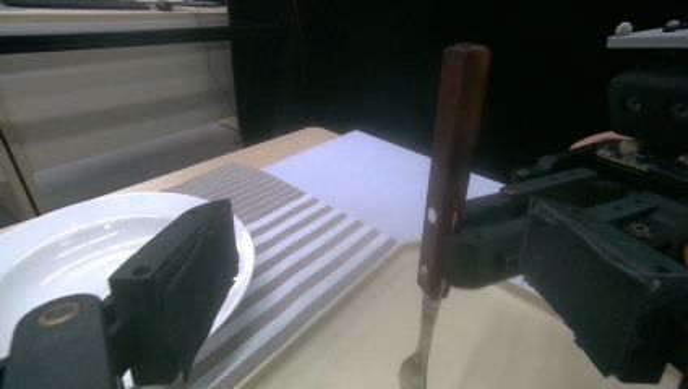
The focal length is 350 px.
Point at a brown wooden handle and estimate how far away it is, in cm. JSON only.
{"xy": [466, 55], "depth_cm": 10.6}
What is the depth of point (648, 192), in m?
0.146
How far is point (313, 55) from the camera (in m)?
1.253
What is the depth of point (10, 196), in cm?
121.7
